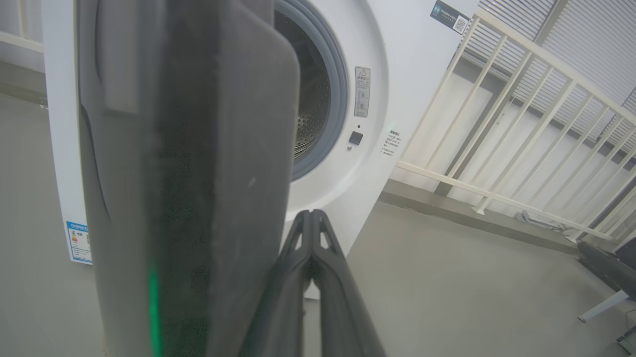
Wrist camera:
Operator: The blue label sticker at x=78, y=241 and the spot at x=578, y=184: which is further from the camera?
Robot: The spot at x=578, y=184 sits farther back.
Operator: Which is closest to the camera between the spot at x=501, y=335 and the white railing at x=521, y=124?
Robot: Should be the spot at x=501, y=335.
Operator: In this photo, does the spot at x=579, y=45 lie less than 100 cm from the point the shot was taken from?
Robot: No
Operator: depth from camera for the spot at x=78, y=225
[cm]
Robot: Its depth is about 47.1 cm.
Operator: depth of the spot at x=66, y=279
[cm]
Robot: That's 49.8 cm.
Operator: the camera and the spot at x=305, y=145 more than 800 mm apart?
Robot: No
